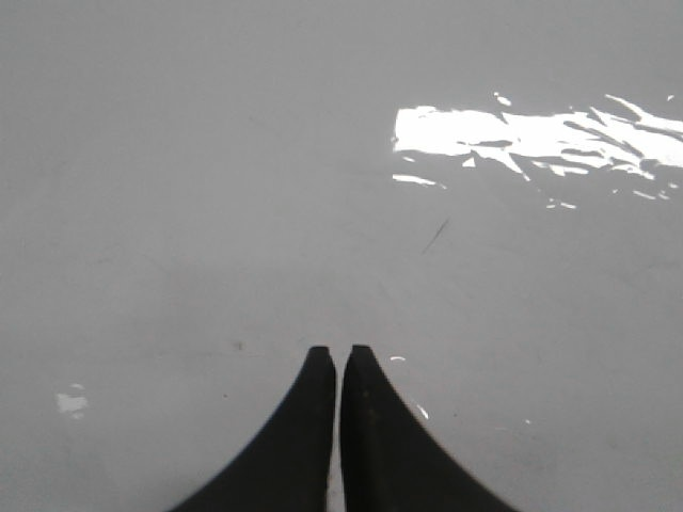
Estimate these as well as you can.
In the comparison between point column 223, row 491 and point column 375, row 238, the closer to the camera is point column 223, row 491.
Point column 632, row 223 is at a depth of 19.0 centimetres.
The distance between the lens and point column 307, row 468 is 7.0 centimetres.
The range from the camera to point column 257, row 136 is 20.4 centimetres.
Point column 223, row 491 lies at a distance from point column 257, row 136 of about 15.7 centimetres.
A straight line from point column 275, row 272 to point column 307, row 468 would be 12.4 centimetres long.
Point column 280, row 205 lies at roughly 19.7 centimetres from the camera.
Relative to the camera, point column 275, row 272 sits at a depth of 19.1 centimetres.
